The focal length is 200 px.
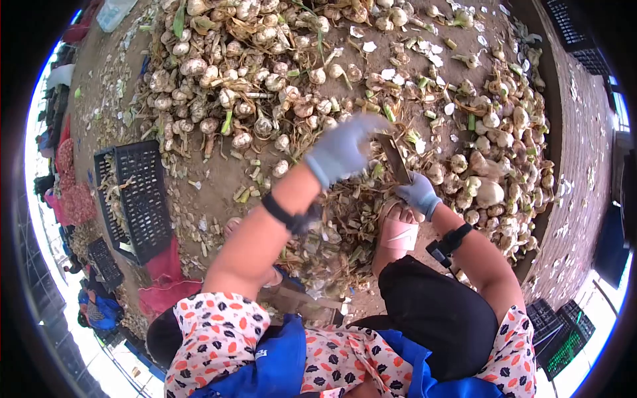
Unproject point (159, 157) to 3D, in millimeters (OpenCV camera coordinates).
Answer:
(-639, -164, 564)

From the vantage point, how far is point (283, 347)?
0.616 ft

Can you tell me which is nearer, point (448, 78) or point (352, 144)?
point (352, 144)

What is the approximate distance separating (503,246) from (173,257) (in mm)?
1249

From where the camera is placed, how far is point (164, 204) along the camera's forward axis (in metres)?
0.62

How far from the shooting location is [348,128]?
0.28 m

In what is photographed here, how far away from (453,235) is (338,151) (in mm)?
275

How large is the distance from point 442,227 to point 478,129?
0.977 feet

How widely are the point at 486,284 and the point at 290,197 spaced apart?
0.37 metres

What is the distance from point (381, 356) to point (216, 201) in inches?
24.72

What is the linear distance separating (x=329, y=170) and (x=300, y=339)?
0.763 ft

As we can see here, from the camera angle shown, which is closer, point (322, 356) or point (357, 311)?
point (322, 356)

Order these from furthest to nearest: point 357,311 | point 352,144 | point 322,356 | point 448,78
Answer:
point 357,311, point 448,78, point 352,144, point 322,356

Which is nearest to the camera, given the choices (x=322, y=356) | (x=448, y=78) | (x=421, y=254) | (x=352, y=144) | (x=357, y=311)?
(x=322, y=356)

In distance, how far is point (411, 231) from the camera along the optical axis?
1.642ft

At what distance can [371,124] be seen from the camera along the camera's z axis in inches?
11.30

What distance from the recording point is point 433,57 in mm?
391

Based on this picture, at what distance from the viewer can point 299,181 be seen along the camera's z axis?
292mm

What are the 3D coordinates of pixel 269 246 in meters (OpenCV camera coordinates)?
(-0.086, 0.067, 0.289)

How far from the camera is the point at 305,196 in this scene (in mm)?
297

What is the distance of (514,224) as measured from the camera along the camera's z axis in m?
0.39

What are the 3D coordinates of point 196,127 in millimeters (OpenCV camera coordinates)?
(-417, -234, 522)
